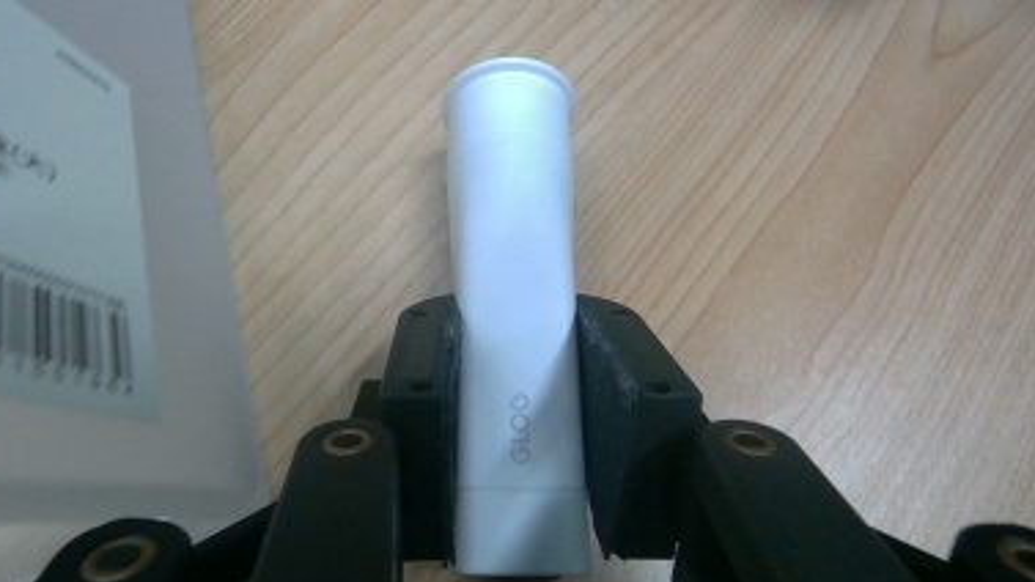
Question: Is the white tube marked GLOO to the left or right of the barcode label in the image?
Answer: right

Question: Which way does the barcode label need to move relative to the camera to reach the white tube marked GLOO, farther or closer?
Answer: farther

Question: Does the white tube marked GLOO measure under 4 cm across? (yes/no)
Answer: yes

